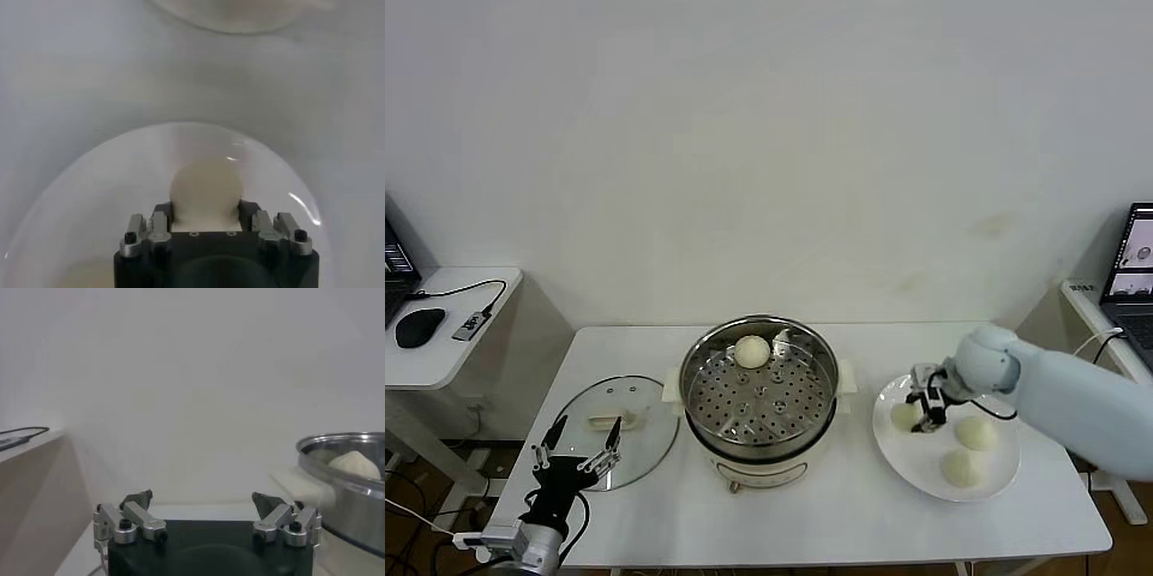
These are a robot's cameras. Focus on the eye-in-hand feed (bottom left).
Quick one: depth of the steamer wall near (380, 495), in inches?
9.2 in
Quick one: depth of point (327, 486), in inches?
11.1 in
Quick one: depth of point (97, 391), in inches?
24.6 in
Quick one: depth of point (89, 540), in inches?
20.9 in
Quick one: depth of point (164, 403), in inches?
24.8 in
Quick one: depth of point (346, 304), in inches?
22.7 in
